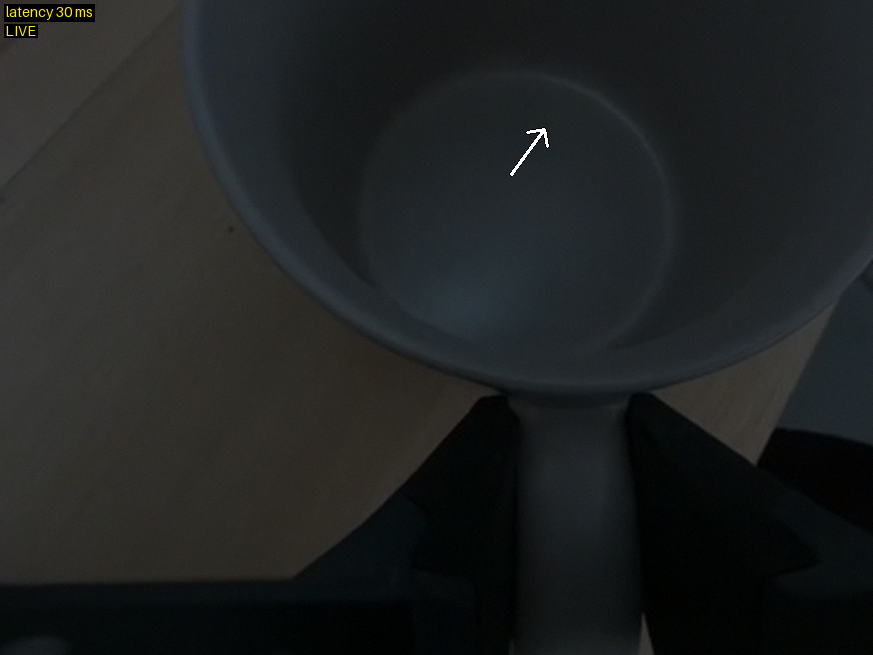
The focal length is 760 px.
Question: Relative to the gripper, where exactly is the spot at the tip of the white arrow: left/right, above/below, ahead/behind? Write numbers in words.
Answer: Left: zero centimetres, up: four centimetres, forward: five centimetres.

